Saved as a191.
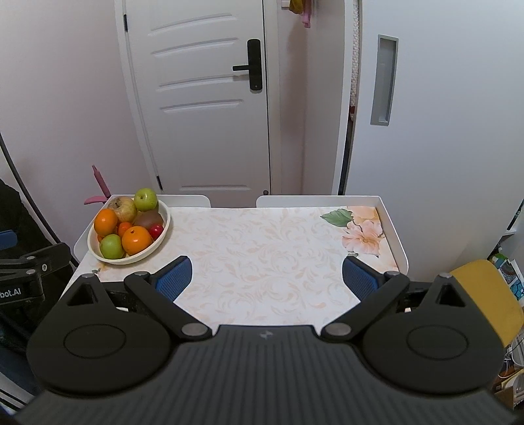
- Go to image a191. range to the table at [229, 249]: 45.0 cm
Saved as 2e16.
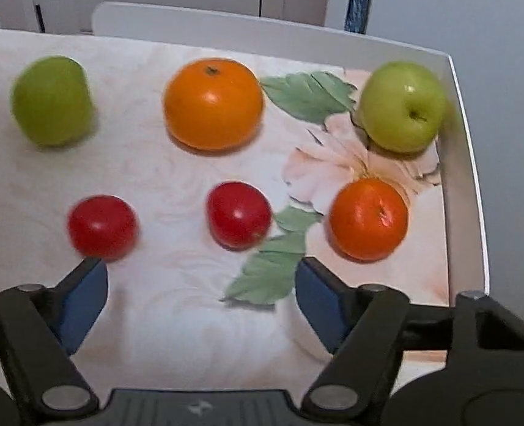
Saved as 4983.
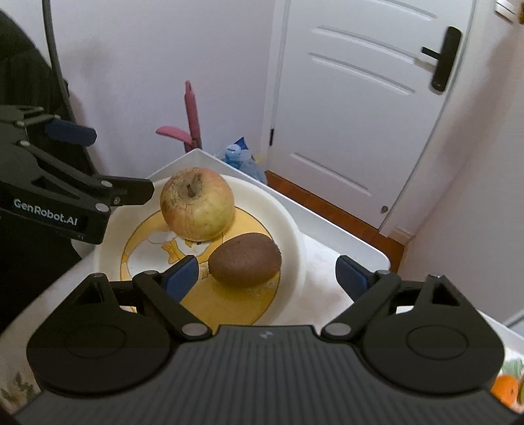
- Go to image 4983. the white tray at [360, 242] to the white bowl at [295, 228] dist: 6.8 cm
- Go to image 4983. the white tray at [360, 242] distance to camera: 22.9 cm
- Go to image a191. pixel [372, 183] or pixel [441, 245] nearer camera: pixel [372, 183]
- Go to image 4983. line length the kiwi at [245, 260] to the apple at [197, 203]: 6.3 cm
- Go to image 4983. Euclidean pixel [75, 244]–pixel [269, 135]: 123.4 cm
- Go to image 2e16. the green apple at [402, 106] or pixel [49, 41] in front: the green apple at [402, 106]
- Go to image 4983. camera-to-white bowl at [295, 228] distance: 23.4 cm
